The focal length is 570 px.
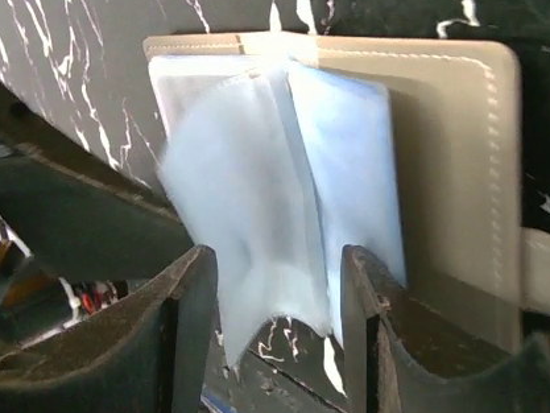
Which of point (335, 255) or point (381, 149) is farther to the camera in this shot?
point (335, 255)

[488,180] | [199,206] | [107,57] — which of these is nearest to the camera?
[488,180]

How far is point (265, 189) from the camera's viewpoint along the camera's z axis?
0.522 ft

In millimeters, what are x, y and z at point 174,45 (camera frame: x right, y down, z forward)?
(-37, -61, 216)

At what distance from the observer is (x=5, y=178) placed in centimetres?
17.3

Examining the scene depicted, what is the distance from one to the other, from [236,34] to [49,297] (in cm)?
32.6

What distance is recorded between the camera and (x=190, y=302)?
0.116 meters

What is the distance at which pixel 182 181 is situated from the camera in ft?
0.505

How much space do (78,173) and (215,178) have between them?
0.144ft

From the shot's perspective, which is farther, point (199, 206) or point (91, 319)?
point (199, 206)

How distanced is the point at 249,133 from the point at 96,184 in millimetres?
50

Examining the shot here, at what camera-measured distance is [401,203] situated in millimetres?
144

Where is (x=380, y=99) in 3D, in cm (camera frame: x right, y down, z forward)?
(2.5, -2.5, 13.1)

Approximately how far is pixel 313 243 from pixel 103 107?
0.567 ft

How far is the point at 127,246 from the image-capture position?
7.35 inches

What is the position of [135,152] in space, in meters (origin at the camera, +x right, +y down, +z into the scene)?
(-0.069, -0.027, 0.288)

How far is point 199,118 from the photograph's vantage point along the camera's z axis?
0.508 ft

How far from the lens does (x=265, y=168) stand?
158 mm

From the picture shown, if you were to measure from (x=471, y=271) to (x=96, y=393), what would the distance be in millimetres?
98

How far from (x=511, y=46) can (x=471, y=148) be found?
2.3cm

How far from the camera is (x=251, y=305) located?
0.576ft

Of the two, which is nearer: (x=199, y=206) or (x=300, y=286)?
(x=199, y=206)

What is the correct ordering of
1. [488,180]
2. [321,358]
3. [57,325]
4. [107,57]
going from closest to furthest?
[488,180]
[321,358]
[107,57]
[57,325]
